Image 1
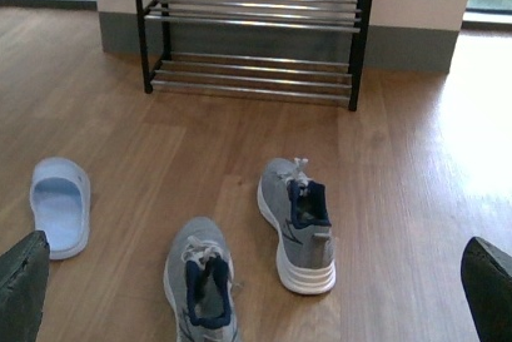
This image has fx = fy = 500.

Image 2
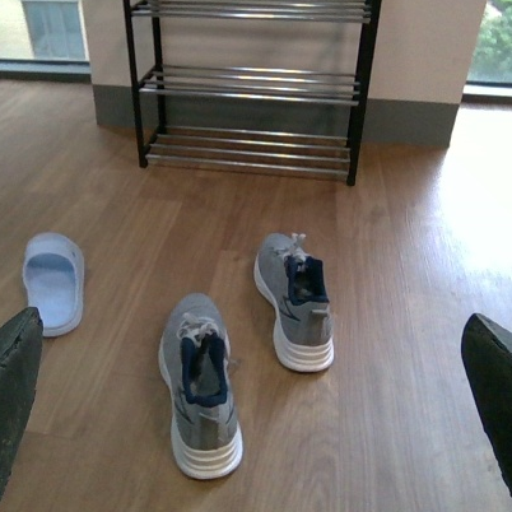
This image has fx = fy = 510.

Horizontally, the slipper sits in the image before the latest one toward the left.
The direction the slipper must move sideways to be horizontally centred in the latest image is right.
